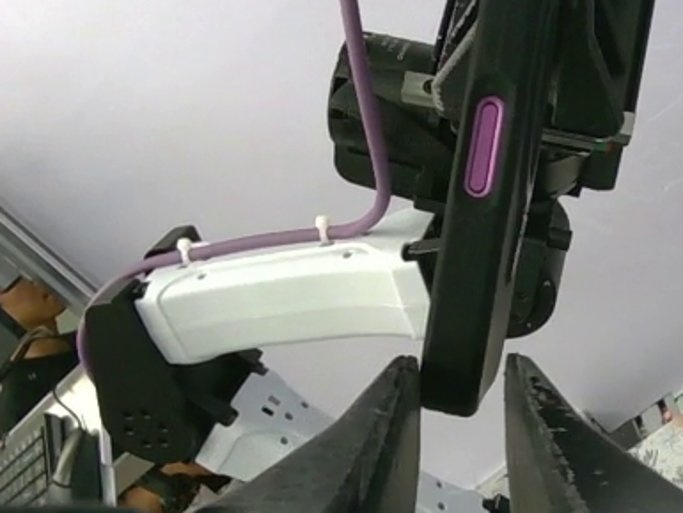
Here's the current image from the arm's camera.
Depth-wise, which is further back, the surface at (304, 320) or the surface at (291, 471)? the surface at (304, 320)
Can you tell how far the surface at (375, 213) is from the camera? 15.4 in
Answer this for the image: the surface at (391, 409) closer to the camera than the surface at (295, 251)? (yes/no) yes
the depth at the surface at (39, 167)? 32.7 in
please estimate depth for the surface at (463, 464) 34.5 in
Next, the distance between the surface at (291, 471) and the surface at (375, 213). 12.1 in
